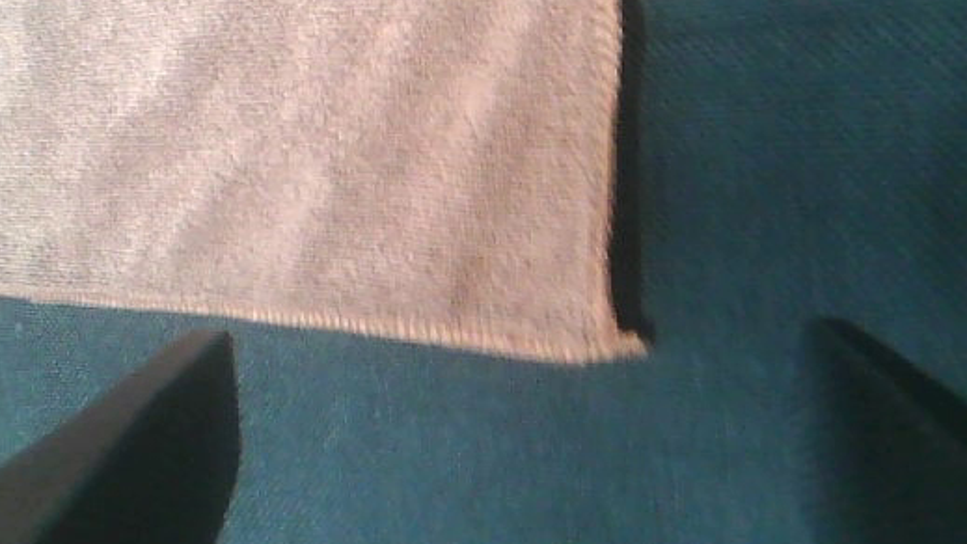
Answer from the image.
Query: From the jaws, how far left or right is the towel seen at (284, 19)? No need to be exact.
Result: Left by 5 centimetres.
Query: What's the approach distance from the fingertips to the towel seen at (284, 19)? No need to be exact.
Result: 11 centimetres.
Query: To aim at the towel seen at (284, 19), must I shift up or down in what my camera sees?
Result: Up.
